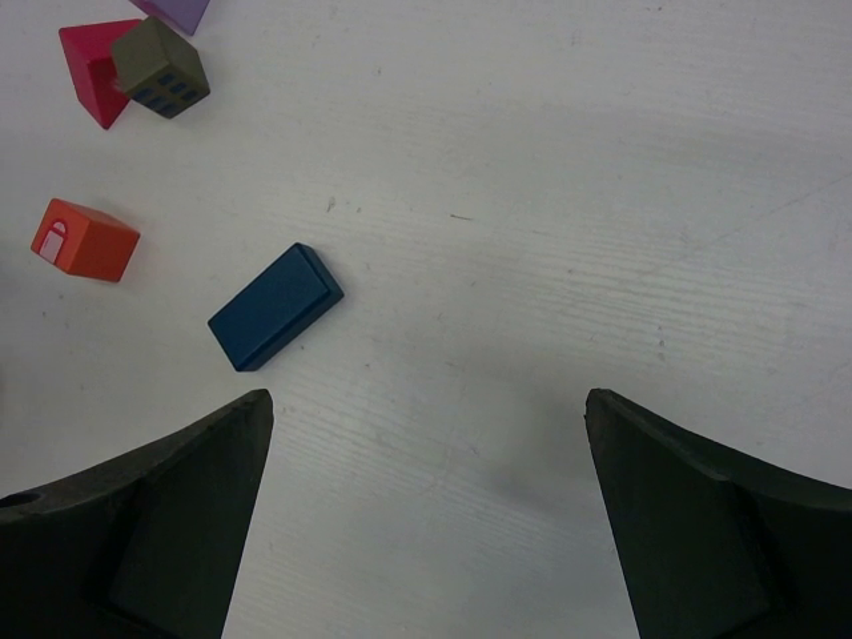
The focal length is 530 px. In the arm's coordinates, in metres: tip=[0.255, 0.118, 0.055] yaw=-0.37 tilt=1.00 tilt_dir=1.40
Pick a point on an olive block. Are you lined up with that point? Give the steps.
Olive block: at (157, 65)
Spot straight below the gripper: (482, 386)
Offset right in the picture ≈ -0.146 m
Offset up in the picture ≈ 0.148 m
Picture right, in the arm's axes = (cos(yaw), sin(yaw)) = (cos(-0.37), sin(-0.37)) = (0.932, -0.362)
Picture up, in the arm's axes = (-sin(yaw), cos(yaw)) = (0.362, 0.932)
Move = offset right × picture right + offset up × picture up = -0.146 × (0.932, -0.362) + 0.148 × (0.362, 0.932) = (-0.082, 0.191) m
Goal = tip + move = (0.255, 0.118) + (-0.082, 0.191) = (0.173, 0.309) m
Distance to move = √((-0.082)² + 0.191²) = 0.208 m
Lined up (within 0.02 m)? 0.208 ≥ 0.02, so no
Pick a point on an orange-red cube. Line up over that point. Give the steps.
Orange-red cube: at (81, 240)
Spot straight below the gripper: (482, 386)
Offset right in the picture ≈ -0.187 m
Offset up in the picture ≈ 0.069 m
Picture right, in the arm's axes = (cos(yaw), sin(yaw)) = (cos(-0.37), sin(-0.37)) = (0.932, -0.362)
Picture up, in the arm's axes = (-sin(yaw), cos(yaw)) = (0.362, 0.932)
Move = offset right × picture right + offset up × picture up = -0.187 × (0.932, -0.362) + 0.069 × (0.362, 0.932) = (-0.149, 0.132) m
Goal = tip + move = (0.255, 0.118) + (-0.149, 0.132) = (0.106, 0.250) m
Distance to move = √((-0.149)² + 0.132²) = 0.199 m
Already lined up (within 0.02 m)? 0.199 ≥ 0.02, so no
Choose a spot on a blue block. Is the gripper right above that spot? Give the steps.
Blue block: at (297, 289)
Spot straight below the gripper: (482, 386)
Offset right in the picture ≈ -0.078 m
Offset up in the picture ≈ 0.041 m
Picture right, in the arm's axes = (cos(yaw), sin(yaw)) = (cos(-0.37), sin(-0.37)) = (0.932, -0.362)
Picture up, in the arm's axes = (-sin(yaw), cos(yaw)) = (0.362, 0.932)
Move = offset right × picture right + offset up × picture up = -0.078 × (0.932, -0.362) + 0.041 × (0.362, 0.932) = (-0.058, 0.066) m
Goal = tip + move = (0.255, 0.118) + (-0.058, 0.066) = (0.197, 0.184) m
Distance to move = √((-0.058)² + 0.066²) = 0.088 m
Lined up (within 0.02 m)? 0.088 ≥ 0.02, so no
